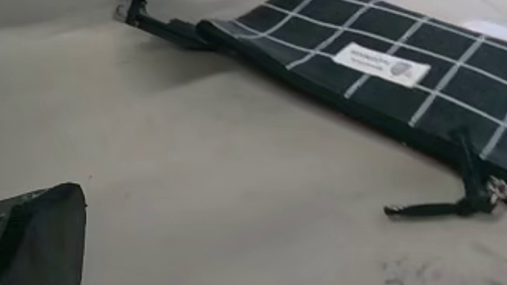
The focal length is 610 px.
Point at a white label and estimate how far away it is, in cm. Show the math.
Location: (401, 71)
Edge pixels: (338, 53), (422, 78)
Span in the image = √((422 - 338)² + (78 - 53)²) = 88 px
Real span ≈ 5.2 cm
Depth = focal length × real span / span in the image = 610 × 5.2 / 88 = 36.0 cm
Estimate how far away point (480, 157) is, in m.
0.294
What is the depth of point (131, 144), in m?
0.317
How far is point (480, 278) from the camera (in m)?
0.249
